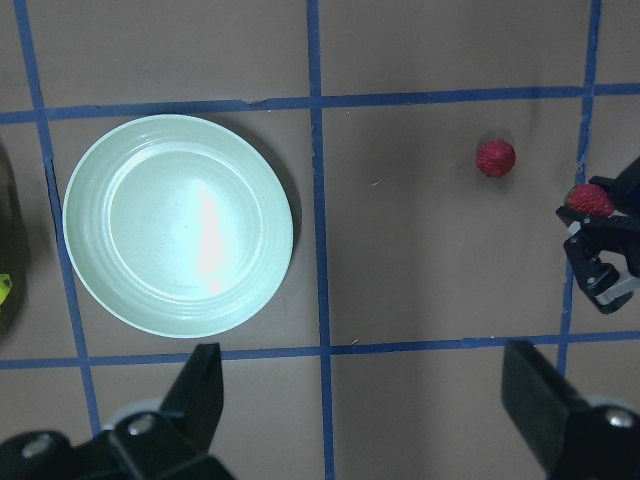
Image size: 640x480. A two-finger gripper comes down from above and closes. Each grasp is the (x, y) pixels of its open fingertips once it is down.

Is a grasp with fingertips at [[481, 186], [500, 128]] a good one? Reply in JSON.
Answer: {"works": true}

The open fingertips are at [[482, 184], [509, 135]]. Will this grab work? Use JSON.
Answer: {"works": true}

